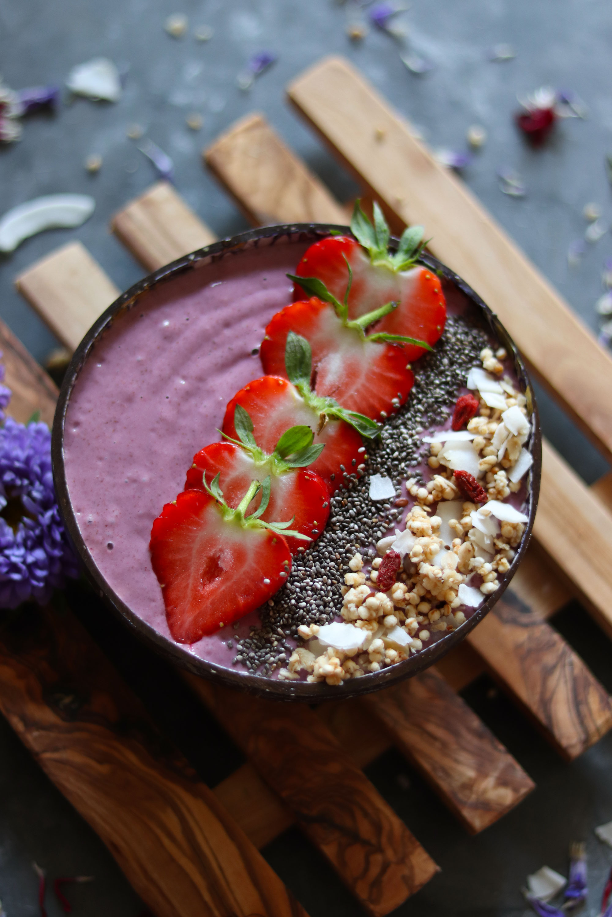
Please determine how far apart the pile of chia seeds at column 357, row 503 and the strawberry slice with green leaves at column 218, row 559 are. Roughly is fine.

4 centimetres

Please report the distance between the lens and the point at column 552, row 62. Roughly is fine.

45 centimetres

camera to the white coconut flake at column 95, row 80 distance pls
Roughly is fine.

43 centimetres

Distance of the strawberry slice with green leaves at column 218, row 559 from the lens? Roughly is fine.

31 centimetres

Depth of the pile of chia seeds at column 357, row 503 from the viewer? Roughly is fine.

32 centimetres

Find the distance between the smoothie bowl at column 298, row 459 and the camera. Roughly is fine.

31 centimetres

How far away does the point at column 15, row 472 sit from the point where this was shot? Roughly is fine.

33 centimetres

